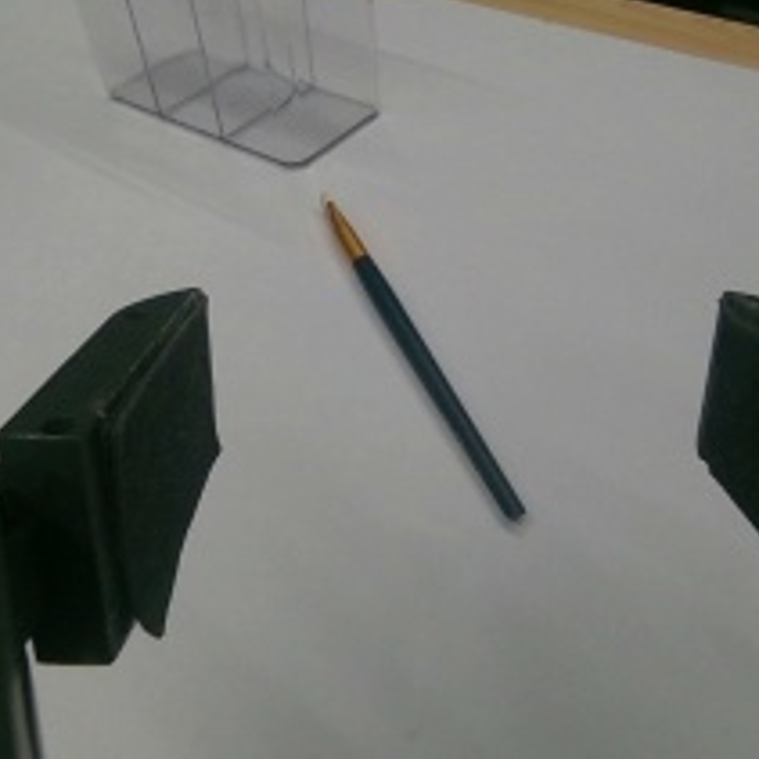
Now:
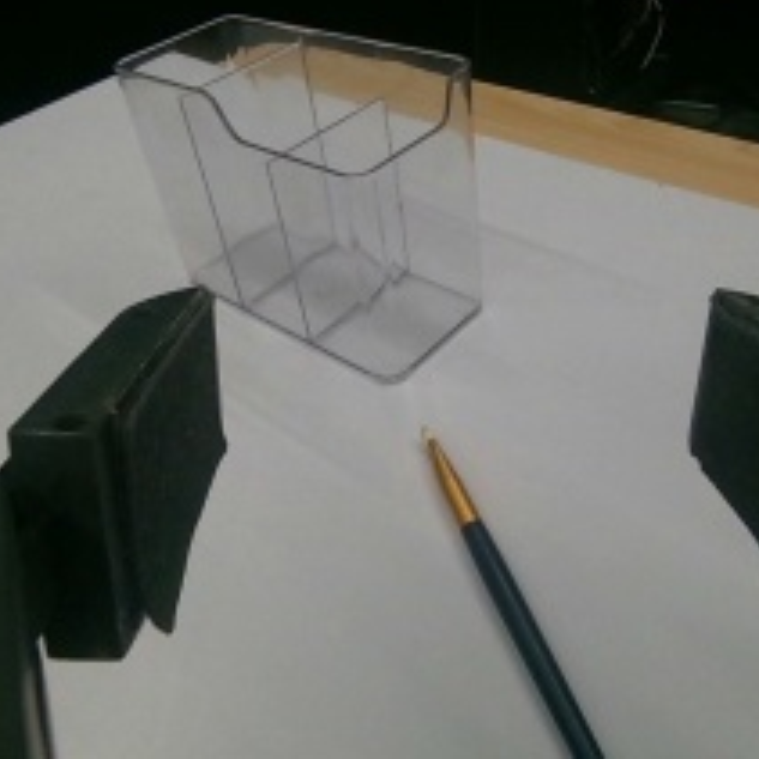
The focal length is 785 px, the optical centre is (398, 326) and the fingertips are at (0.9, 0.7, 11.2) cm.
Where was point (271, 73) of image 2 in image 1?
out of view
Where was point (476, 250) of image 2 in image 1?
[375, 68]
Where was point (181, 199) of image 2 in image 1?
[107, 31]
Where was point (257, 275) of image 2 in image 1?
[175, 89]
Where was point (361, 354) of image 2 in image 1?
[268, 147]
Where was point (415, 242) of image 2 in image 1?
[320, 64]
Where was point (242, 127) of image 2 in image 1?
out of view
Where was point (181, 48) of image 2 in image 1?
out of view
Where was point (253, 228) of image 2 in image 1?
[173, 52]
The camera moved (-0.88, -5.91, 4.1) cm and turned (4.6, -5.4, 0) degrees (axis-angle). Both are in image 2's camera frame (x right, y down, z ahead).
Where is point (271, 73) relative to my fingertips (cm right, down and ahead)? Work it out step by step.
Same point in image 1: out of view, so can't triangulate
Depth: about 31.3 cm
Right of the camera = (x - centre x) * depth / focal length = (271 - 398) * 31.3 / 785 = -5.1 cm
Down from the camera = (y - centre y) * depth / focal length = (73 - 326) * 31.3 / 785 = -10.1 cm
Offset = (right, down, depth) - fingertips = (-5.1, -10.1, 31.3) - (0.9, 0.7, 11.2) = (-6.0, -10.8, 20.1) cm
Between the fingers? no
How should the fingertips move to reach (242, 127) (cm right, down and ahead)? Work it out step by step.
Same point in image 1: out of view, so can't triangulate
Depth: about 32.3 cm
Right of the camera = (x - centre x) * depth / focal length = (242 - 398) * 32.3 / 785 = -6.4 cm
Down from the camera = (y - centre y) * depth / focal length = (127 - 326) * 32.3 / 785 = -8.2 cm
Offset = (right, down, depth) - fingertips = (-6.4, -8.2, 32.3) - (0.9, 0.7, 11.2) = (-7.3, -8.9, 21.1) cm
Between the fingers? no
